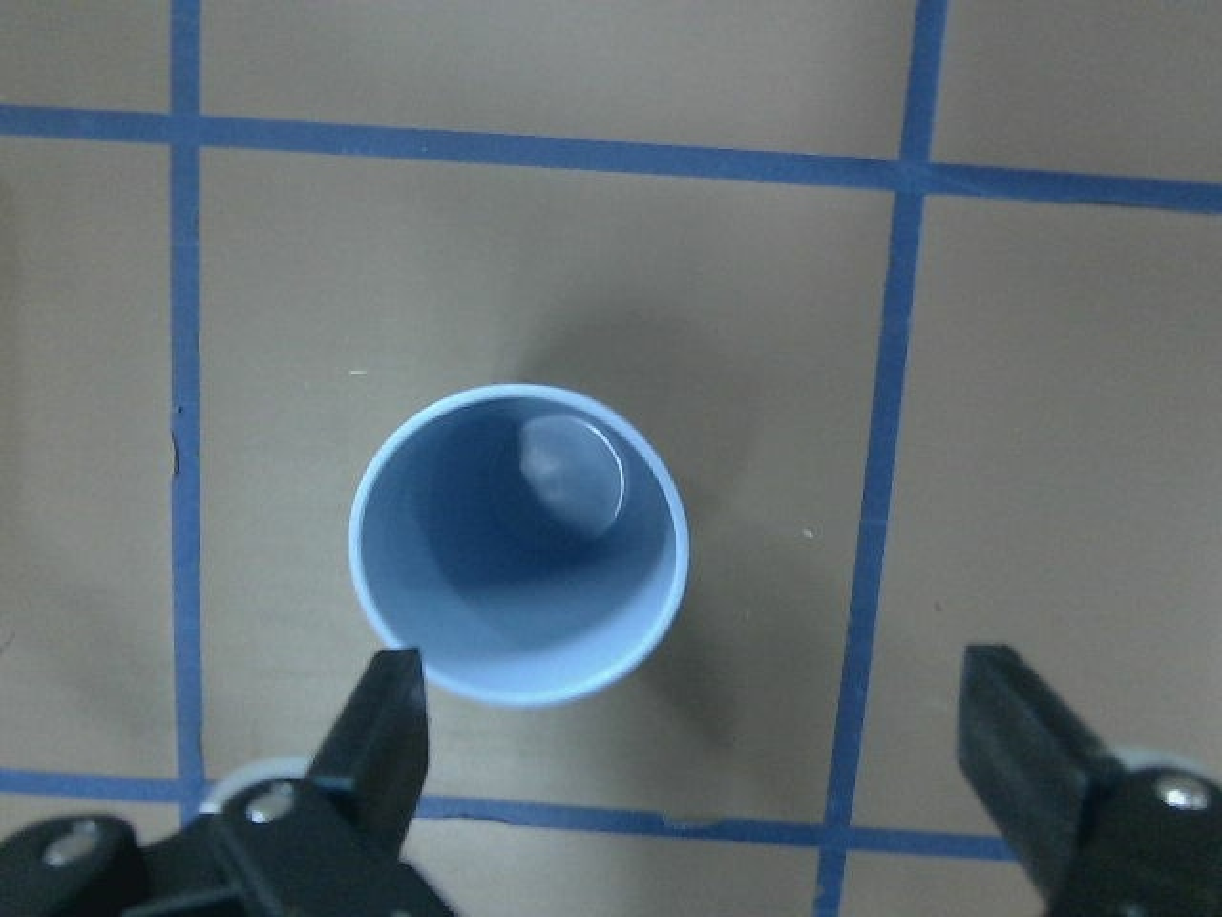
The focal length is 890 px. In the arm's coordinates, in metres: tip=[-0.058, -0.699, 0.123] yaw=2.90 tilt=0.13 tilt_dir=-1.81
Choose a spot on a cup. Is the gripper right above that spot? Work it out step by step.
Cup: at (545, 574)
Where the gripper would land: (680, 602)
Offset right in the image: about -0.042 m
Offset up in the image: about -0.010 m, ignoring height (the point only appears above the landing spot because of the viewpoint)
Image right, in the arm's axes = (cos(yaw), sin(yaw)) = (cos(2.90), sin(2.90)) = (-0.971, 0.239)
Image up, in the arm's axes = (-sin(yaw), cos(yaw)) = (-0.239, -0.971)
Move = offset right * image right + offset up * image up = -0.042 * (-0.971, 0.239) + (-0.010) * (-0.239, -0.971) = (0.043, 0.000) m
Target = tip + move = (-0.058, -0.699) + (0.043, 0.000) = (-0.015, -0.699) m
Distance to move = sqrt(0.043^2 + 0.000^2) = 0.043 m
Lined up (within 0.02 m)? 0.043 >= 0.02, so no
